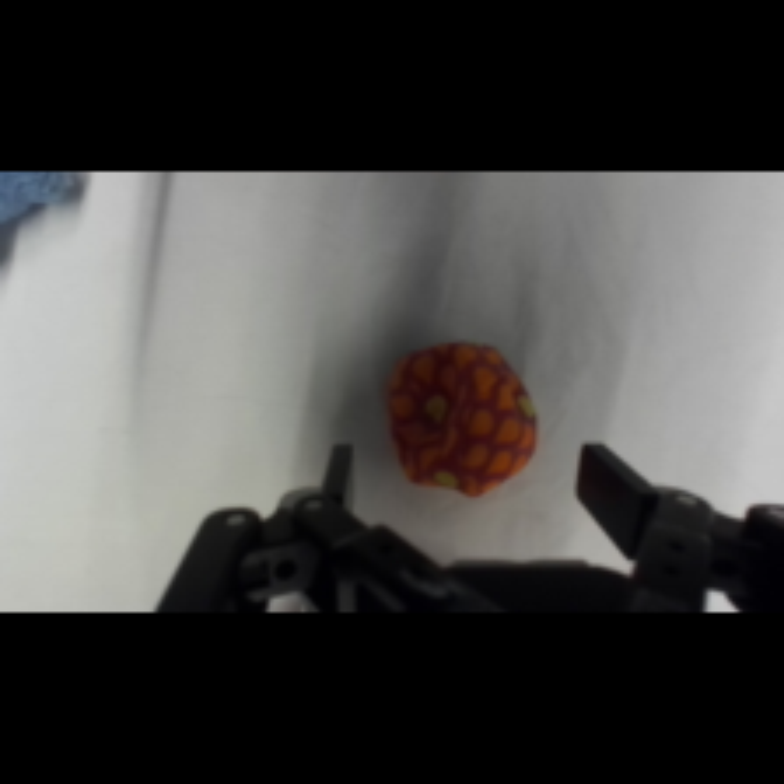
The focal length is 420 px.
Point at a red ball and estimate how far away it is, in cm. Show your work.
Pixel: (460, 418)
Edges: (463, 344), (463, 491)
Size in the image = 491 − 344 = 147 px
True size ≈ 5.9 cm
Distance = focal length × true size / size in the image = 420 × 5.9 / 147 = 16.9 cm
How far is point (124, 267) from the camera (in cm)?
20.7
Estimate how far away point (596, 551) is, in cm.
23.2
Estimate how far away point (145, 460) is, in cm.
21.4
